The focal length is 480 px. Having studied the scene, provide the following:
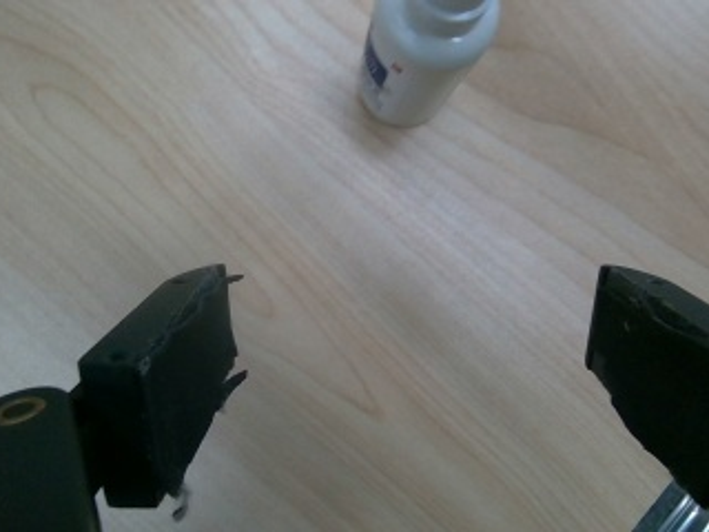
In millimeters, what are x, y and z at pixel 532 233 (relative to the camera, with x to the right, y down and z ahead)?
(63, -11, 167)

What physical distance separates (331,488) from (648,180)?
156mm

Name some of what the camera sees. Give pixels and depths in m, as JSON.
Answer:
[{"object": "bottle", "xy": [426, 56], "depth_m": 0.115}]

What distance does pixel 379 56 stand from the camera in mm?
125

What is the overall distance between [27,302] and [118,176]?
0.048 meters

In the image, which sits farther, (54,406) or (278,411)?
(278,411)

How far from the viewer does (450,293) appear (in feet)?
0.540

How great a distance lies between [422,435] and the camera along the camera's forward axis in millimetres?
163

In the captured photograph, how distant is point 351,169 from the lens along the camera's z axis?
0.532ft

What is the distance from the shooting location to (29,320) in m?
0.153

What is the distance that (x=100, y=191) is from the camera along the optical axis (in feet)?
0.510

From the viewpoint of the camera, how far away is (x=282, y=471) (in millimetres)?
159

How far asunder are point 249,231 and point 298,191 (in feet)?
0.068

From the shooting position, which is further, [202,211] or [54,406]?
[202,211]

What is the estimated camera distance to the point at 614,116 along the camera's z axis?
17.0 centimetres

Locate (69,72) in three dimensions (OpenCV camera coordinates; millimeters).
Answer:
(-90, -62, 155)

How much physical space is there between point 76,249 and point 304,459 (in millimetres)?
100

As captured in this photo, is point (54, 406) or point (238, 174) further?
point (238, 174)
